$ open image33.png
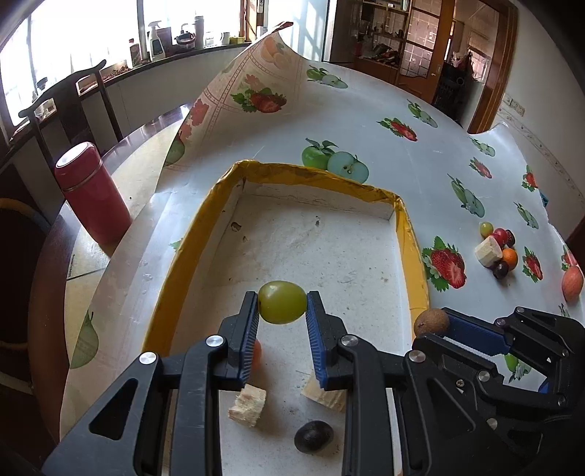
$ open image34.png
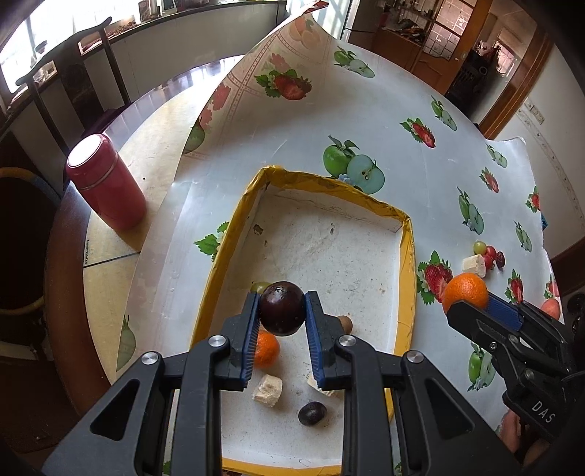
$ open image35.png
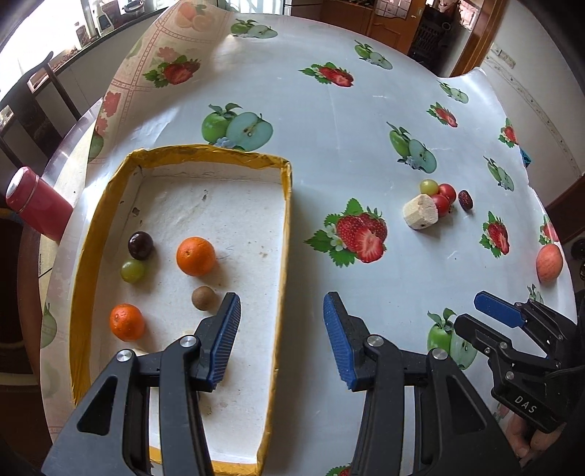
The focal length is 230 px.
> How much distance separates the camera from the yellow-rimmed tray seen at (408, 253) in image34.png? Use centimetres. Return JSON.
{"value_cm": 22.5}
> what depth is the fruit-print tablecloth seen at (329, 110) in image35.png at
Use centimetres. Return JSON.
{"value_cm": 26.5}
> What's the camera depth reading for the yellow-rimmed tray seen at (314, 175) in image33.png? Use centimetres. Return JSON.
{"value_cm": 23.0}
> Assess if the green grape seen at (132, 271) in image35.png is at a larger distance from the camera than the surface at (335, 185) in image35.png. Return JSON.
{"value": false}
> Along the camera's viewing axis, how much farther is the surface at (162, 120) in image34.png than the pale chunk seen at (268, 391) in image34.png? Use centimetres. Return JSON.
{"value_cm": 20.5}
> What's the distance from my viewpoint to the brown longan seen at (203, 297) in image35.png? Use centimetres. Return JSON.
{"value_cm": 17.3}
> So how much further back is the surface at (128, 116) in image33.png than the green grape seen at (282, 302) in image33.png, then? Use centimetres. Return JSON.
{"value_cm": 70.7}
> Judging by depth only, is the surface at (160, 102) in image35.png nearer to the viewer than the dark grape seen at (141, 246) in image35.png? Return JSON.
{"value": false}
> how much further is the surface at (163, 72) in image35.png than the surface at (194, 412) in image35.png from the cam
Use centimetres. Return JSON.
{"value_cm": 20.6}
